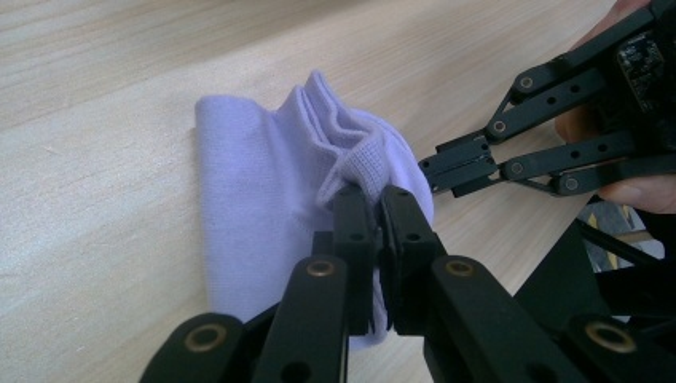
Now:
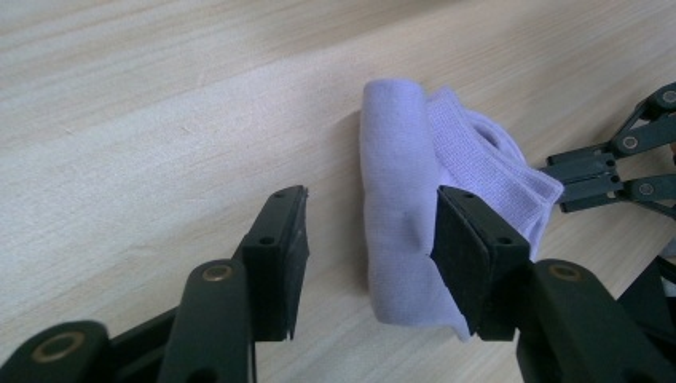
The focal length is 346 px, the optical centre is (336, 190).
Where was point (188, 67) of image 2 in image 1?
[52, 89]
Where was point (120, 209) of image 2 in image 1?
out of view
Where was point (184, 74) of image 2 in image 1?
[47, 96]
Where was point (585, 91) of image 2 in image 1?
[482, 85]
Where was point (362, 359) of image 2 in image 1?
hidden
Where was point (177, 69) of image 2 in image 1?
[39, 91]
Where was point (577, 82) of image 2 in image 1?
[473, 77]
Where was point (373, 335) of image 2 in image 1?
hidden
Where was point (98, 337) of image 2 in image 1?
on the gripper
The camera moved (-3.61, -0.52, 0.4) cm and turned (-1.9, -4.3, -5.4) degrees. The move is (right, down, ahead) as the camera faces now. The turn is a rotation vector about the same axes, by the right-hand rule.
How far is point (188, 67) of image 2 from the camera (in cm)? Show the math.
Match in image 1: (52, 89)
Lens distortion: small
Without the rotation = (52, 89) rotated by (1.9, 4.3, 5.4) degrees = (101, 58)
Disparity in x = 101 - 188 = -87 px
Pixels from centre = 101 - 336 = -235 px
Depth = (focal length * move right - pixels from centre * move ahead) / disparity = (346 * (-3.61) - (-235) * 0.4) / (-87) = (-1249.06 - (-94)) / (-87) = -1155.06 / (-87) = 13.3 cm
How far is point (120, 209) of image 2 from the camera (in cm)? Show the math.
Match in image 1: out of view, so can't triangulate
Depth by eye ≈ 11.6 cm
